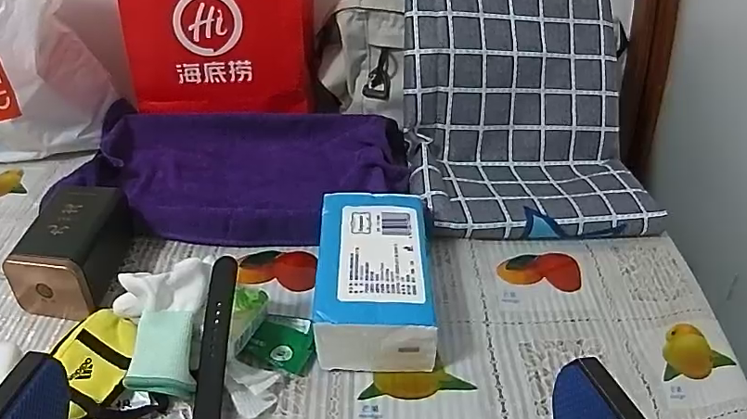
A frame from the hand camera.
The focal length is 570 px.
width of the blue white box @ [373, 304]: 3 inches
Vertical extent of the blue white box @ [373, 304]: 2 inches
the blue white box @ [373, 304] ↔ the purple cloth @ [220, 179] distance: 12 inches
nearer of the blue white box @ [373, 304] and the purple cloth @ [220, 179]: the blue white box
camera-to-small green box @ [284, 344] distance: 17 inches
